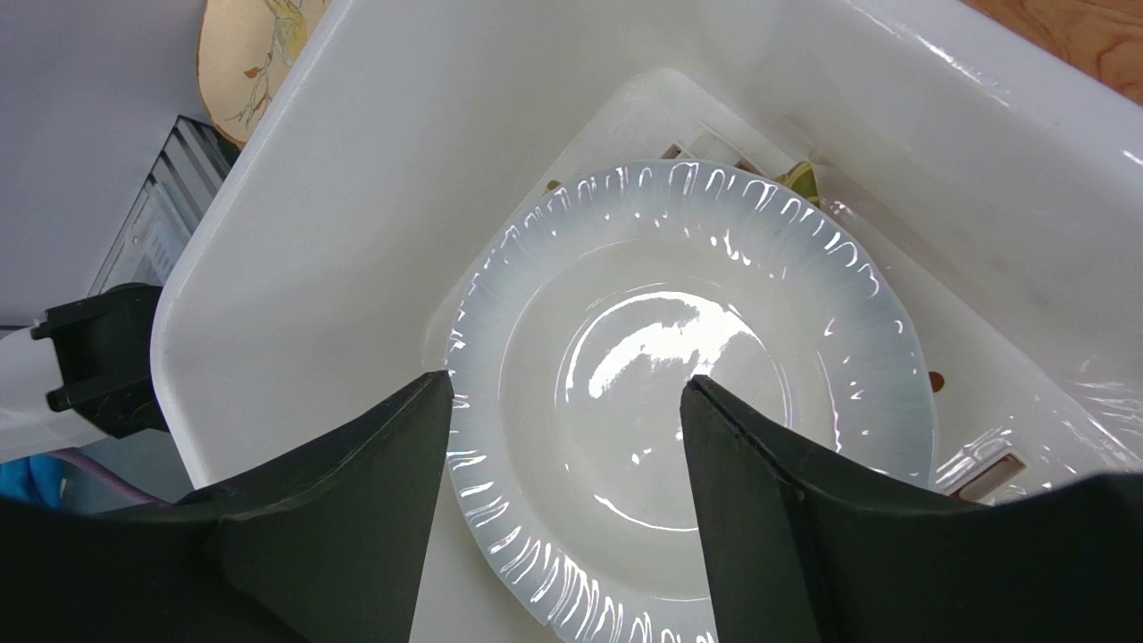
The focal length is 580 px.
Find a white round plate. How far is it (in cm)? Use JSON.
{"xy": [672, 275], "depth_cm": 24.5}
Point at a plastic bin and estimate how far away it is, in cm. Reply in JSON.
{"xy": [454, 101], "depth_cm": 25.6}
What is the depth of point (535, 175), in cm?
32.8
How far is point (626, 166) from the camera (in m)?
0.232
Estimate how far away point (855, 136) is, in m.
0.182
